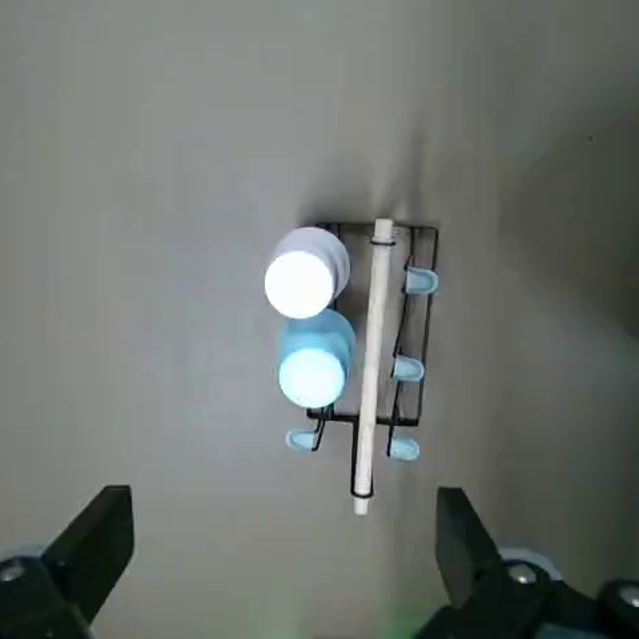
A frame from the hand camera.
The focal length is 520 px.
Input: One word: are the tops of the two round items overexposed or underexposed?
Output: Overexposed
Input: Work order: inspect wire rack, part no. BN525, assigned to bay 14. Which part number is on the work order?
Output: BN525
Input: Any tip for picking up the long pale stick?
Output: Lift it gently and keep it aligned so it doesn't snag on the wire loops around it.
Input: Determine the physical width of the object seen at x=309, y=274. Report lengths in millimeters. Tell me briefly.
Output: Best guess: 63 millimetres.
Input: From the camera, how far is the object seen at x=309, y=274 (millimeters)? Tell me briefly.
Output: Its depth is about 414 millimetres.
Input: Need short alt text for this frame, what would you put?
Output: Wire rack with stick and two cups or cylinders
